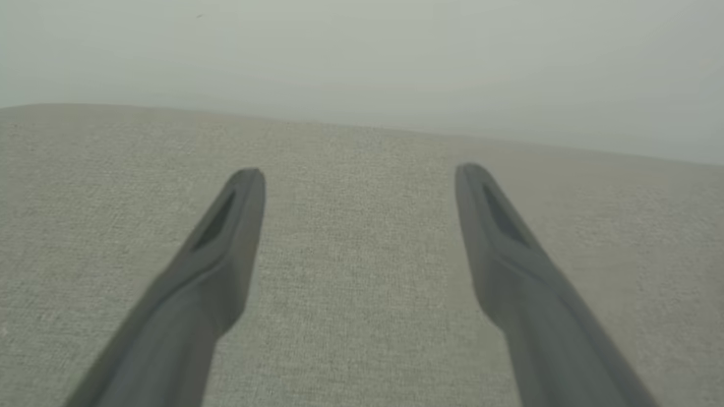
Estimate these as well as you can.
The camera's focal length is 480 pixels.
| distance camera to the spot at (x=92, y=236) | 30.4 cm |
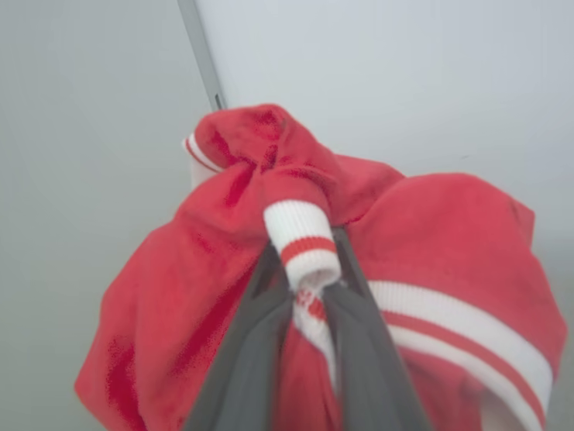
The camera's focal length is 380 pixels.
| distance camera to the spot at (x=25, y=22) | 33.8 cm |
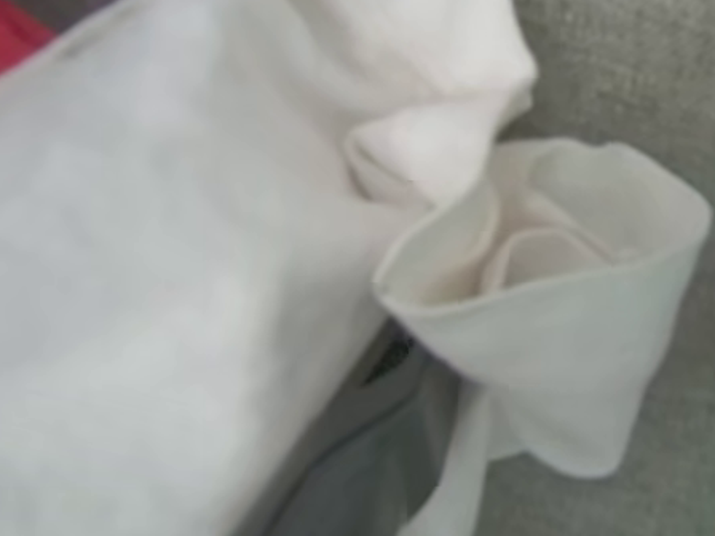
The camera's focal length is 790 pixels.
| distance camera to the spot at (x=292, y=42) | 8.9 cm |
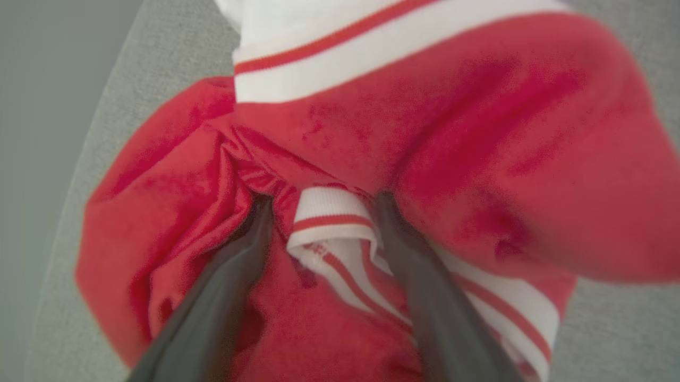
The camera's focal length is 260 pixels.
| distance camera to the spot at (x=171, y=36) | 14.8 cm |
